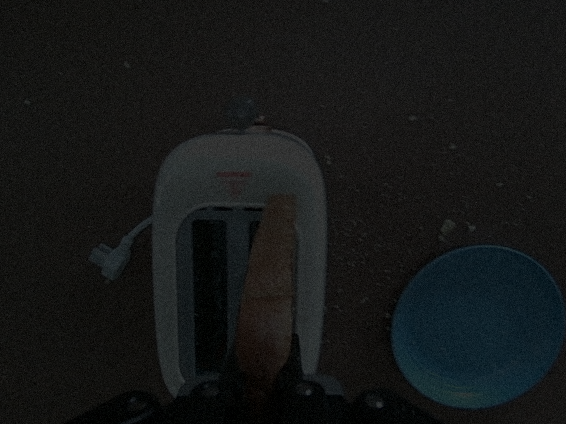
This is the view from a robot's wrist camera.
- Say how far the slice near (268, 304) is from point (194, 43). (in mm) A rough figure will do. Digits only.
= 356
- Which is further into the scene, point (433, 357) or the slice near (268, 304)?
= point (433, 357)
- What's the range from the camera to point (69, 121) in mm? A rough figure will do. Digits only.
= 439
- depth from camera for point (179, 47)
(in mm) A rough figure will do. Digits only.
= 424
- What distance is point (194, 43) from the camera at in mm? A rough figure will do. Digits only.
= 424
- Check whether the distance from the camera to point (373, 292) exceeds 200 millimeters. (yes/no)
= Yes.
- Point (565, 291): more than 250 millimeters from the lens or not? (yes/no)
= Yes.
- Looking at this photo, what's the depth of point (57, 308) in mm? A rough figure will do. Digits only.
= 482
